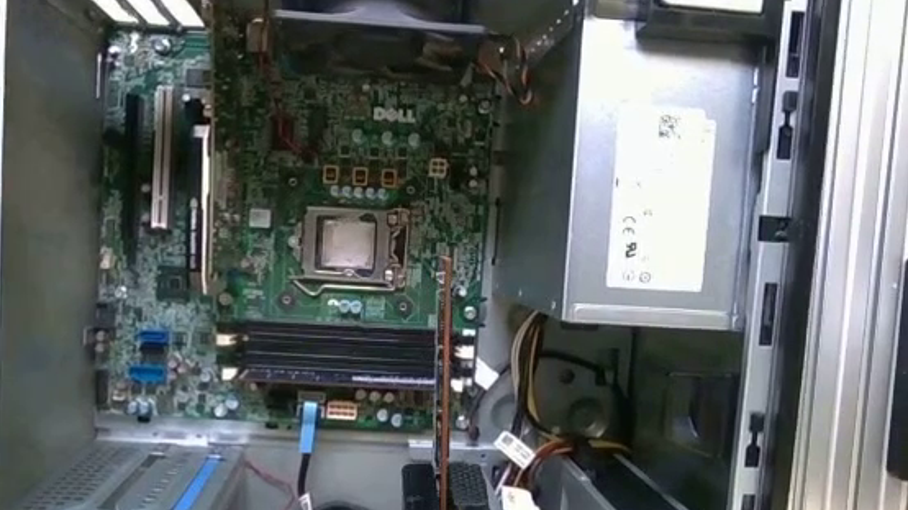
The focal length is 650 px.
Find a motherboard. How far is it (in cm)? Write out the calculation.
Position in the image: (282, 215)
Edge pixels: (101, 211), (484, 239)
Span in pixels = sqrt((484 - 101)^2 + (239 - 211)^2) = 384 px
Real span ≈ 24.3 cm
Depth = focal length * real span / span in pixels = 650 * 24.3 / 384 = 41.1 cm
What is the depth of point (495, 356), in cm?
43.3
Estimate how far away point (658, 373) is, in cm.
39.2
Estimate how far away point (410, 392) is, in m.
0.417
